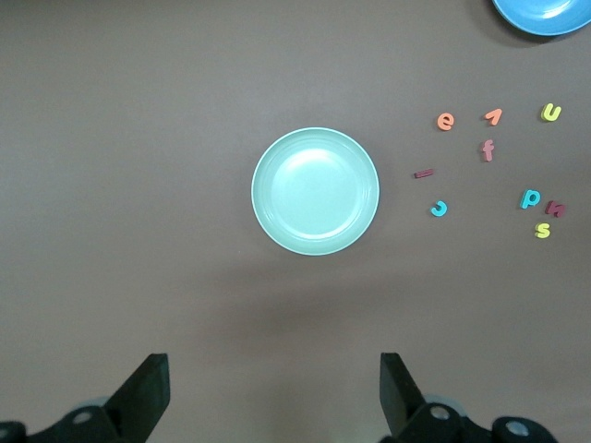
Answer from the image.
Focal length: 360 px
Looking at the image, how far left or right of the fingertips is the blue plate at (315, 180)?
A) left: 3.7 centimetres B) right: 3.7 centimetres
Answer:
B) right: 3.7 centimetres
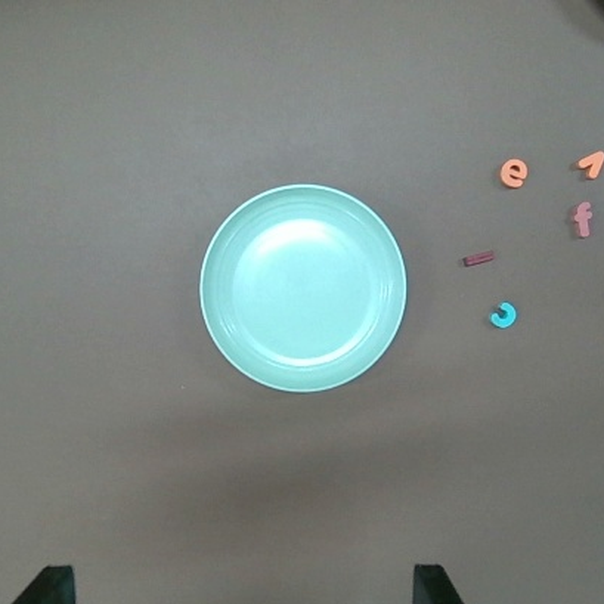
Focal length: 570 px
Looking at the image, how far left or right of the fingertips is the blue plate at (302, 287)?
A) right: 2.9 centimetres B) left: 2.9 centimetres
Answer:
A) right: 2.9 centimetres
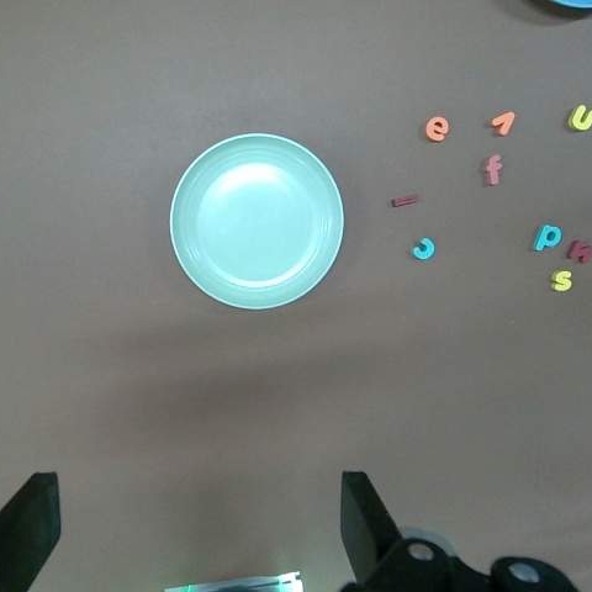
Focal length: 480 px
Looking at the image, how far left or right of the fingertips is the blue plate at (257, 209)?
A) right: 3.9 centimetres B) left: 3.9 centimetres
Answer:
A) right: 3.9 centimetres
